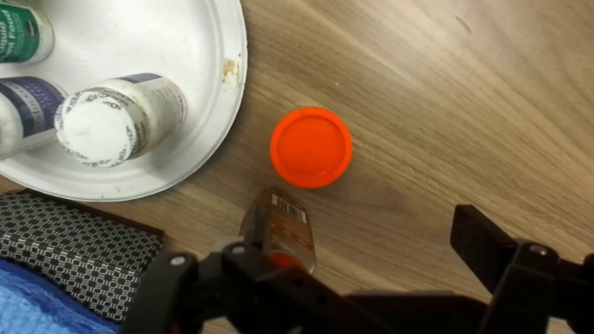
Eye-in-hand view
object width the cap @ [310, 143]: 5.0 cm
